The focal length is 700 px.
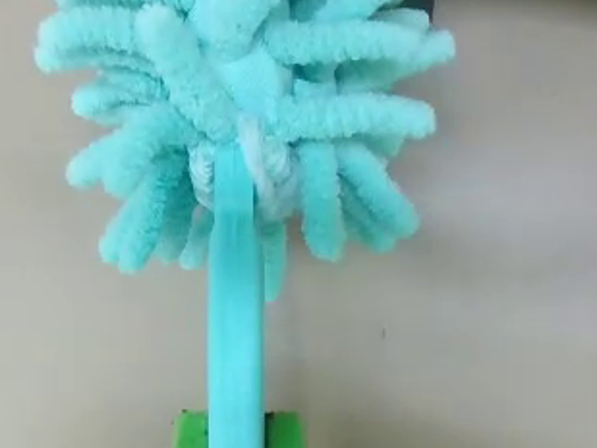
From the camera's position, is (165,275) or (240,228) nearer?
(240,228)

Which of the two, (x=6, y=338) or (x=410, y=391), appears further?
(x=6, y=338)

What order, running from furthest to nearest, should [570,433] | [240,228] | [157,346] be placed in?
1. [157,346]
2. [570,433]
3. [240,228]

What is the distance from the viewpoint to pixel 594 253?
20.6 centimetres

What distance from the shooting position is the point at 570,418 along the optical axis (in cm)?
20.4

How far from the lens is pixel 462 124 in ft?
0.705

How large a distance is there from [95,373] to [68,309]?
0.080 feet

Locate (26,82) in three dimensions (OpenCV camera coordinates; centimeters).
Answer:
(-9.9, -5.4, 23.9)

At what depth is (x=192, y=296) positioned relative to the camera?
0.225 meters

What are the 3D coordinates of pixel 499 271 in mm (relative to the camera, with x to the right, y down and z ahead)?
(63, 14, 211)

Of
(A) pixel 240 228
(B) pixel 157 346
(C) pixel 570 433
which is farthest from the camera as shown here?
(B) pixel 157 346

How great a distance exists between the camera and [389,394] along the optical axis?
0.214 m

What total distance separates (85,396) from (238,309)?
13.8 centimetres

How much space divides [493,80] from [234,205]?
132 millimetres

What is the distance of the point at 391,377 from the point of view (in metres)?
0.214

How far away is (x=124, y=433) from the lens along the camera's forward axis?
22.6cm

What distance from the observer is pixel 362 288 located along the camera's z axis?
0.217 meters

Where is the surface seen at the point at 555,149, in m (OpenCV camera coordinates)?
(0.081, -0.024, 0.210)

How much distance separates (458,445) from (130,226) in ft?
0.451

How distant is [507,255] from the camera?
0.691 feet

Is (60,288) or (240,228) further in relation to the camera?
(60,288)

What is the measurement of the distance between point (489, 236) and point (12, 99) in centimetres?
17.4
